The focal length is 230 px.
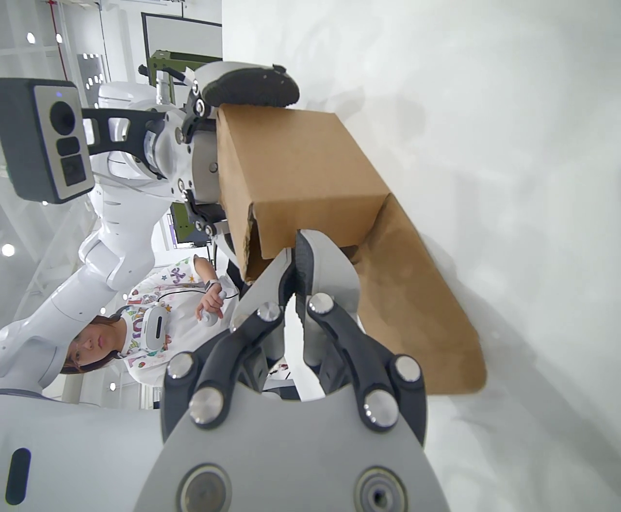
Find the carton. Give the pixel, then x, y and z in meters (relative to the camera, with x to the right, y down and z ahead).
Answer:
(301, 170), at (-0.003, -0.037, 0.119)

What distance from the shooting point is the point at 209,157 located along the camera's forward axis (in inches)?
6.66

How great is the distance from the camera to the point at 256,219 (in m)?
0.107

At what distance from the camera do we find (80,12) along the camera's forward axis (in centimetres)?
337.6

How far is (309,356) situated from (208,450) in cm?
4.6

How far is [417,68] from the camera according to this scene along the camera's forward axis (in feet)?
0.338

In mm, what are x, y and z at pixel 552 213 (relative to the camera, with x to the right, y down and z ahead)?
(79, -9, 68)

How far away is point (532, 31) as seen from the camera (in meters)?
0.063

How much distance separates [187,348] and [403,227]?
0.919m

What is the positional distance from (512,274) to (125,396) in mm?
5597

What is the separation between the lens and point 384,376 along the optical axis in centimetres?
6.3

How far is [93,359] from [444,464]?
995 mm

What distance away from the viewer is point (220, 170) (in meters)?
0.163

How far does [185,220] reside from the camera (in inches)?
39.80

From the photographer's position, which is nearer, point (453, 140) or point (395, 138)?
point (453, 140)

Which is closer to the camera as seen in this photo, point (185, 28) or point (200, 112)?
point (200, 112)

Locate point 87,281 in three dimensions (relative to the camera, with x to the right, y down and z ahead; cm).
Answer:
(-42.8, 7.9, 42.3)

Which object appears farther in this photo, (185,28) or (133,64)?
(133,64)
